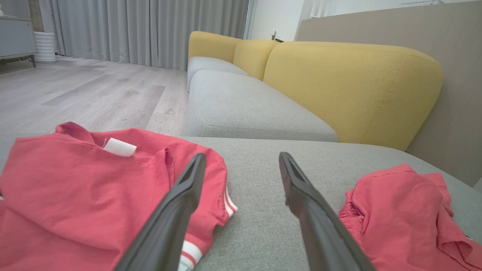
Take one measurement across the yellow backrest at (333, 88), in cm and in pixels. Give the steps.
Actual span ≈ 108.1 cm
Edge pixels: (263, 79), (434, 103)
Span in pixels = √((434 - 263)² + (103 - 79)²) = 173 px
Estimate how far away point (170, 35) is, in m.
2.925
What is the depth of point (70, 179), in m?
0.150
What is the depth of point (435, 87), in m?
0.640
